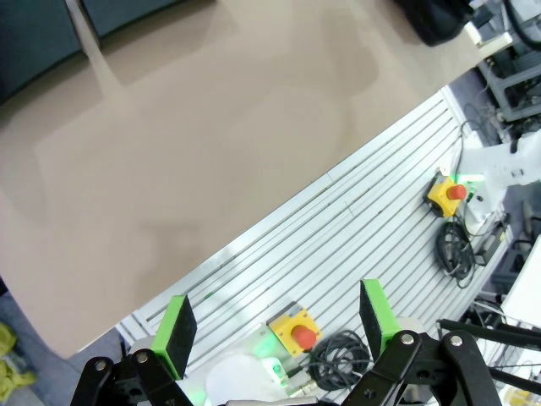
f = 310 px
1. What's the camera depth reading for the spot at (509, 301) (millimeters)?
Approximately 729 millimeters.
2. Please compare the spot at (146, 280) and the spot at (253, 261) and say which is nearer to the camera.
The spot at (146, 280), by the look of it.
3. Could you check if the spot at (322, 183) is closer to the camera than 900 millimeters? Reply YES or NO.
YES
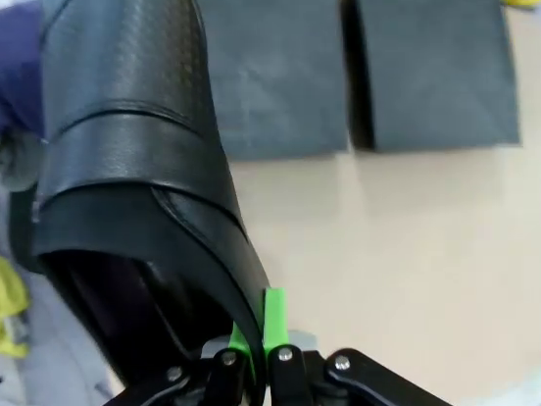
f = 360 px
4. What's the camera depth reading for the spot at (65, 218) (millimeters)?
Approximately 86 millimeters.
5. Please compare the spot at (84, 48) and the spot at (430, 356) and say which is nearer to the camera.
The spot at (84, 48), by the look of it.
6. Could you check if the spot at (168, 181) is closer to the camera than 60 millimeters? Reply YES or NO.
NO
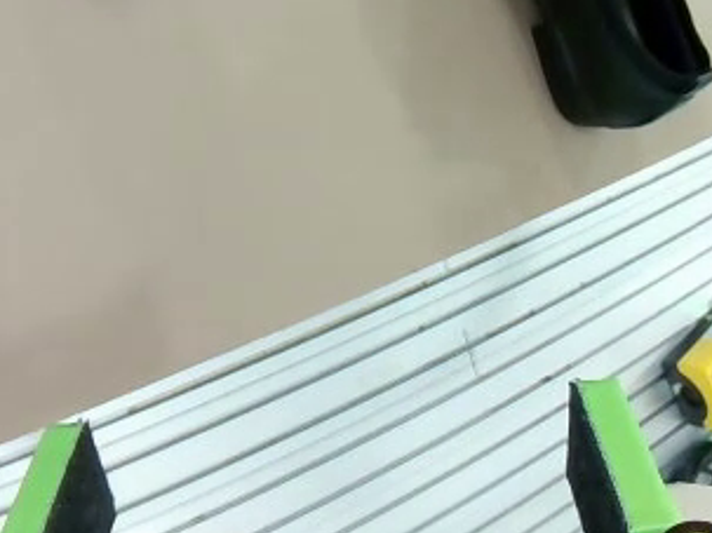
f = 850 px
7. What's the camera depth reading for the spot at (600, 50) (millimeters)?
Approximately 452 millimeters.
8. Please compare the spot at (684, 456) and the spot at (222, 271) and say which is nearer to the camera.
The spot at (222, 271), by the look of it.
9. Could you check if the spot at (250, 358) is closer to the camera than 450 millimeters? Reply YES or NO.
NO
